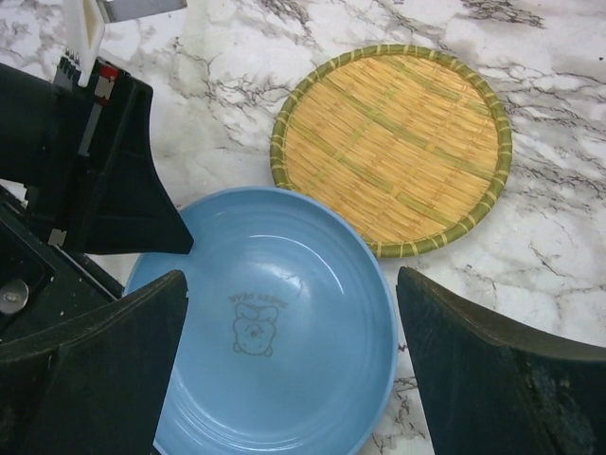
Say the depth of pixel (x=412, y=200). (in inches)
It's 10.8 in away.

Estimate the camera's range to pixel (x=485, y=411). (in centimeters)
Roughly 7.6 cm from the viewpoint.

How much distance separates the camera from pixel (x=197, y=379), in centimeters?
26.8 cm, roughly.

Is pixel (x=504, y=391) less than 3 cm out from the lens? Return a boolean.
False

